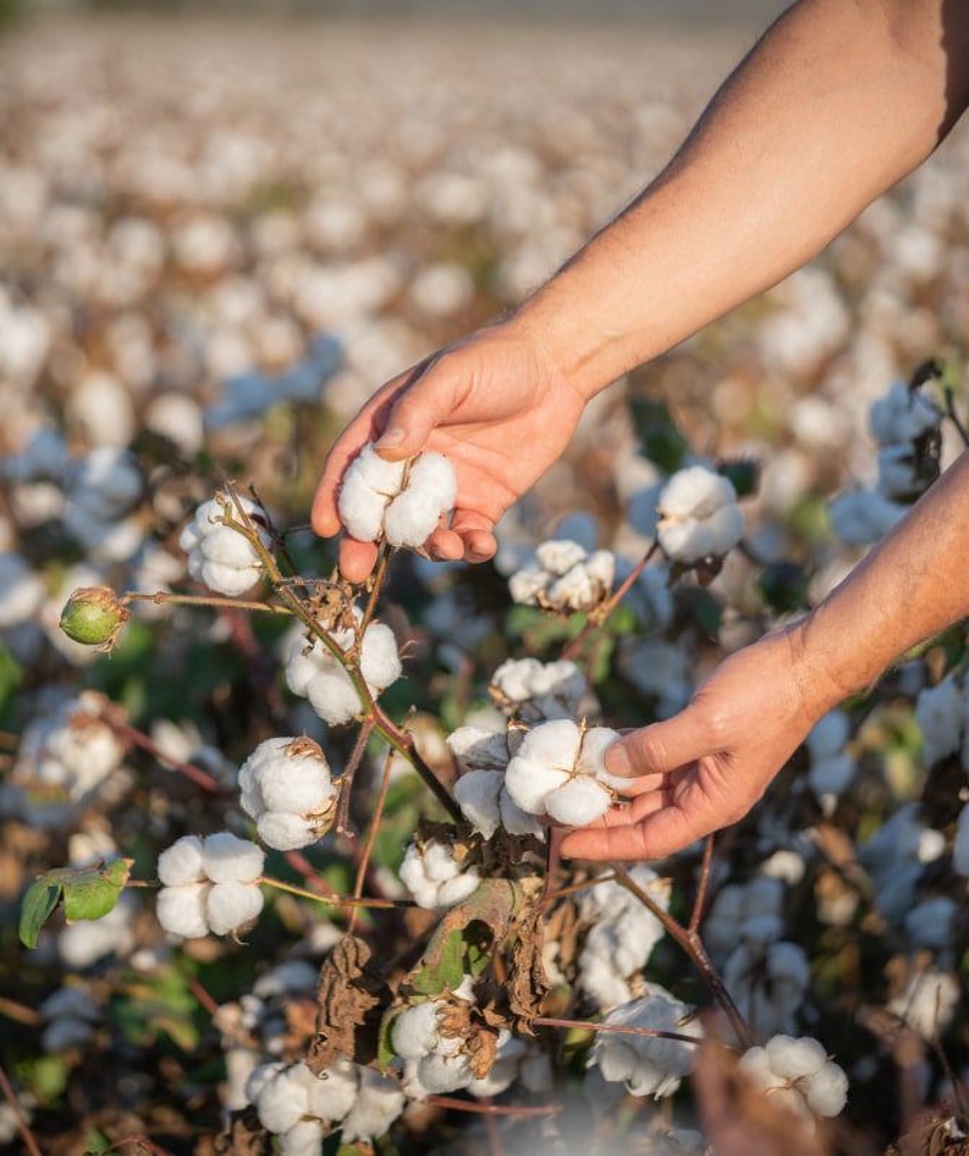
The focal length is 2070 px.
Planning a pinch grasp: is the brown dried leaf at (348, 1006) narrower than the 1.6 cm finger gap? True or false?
False.
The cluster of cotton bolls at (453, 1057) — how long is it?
9.3 cm.
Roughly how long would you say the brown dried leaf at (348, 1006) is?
7.8 cm.
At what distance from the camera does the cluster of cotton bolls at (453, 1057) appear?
115.4 cm.
